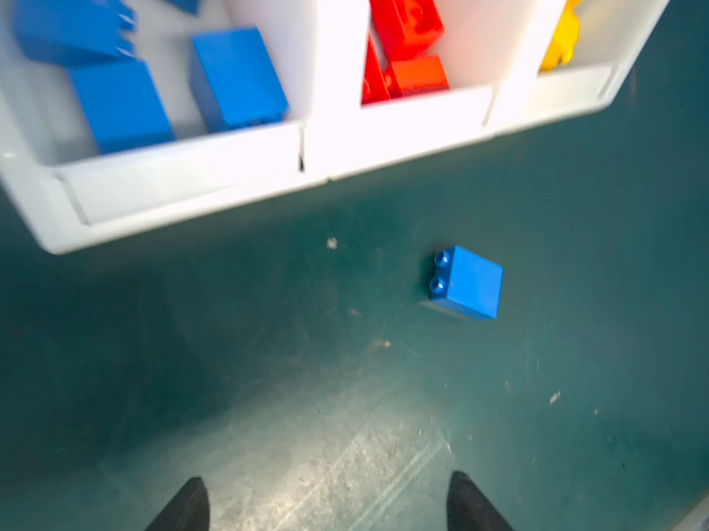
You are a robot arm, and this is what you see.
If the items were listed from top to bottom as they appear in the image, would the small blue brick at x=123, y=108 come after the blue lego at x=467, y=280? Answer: no
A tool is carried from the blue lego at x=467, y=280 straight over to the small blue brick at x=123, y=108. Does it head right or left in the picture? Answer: left
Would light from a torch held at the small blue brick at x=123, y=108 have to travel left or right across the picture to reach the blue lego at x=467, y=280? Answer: right
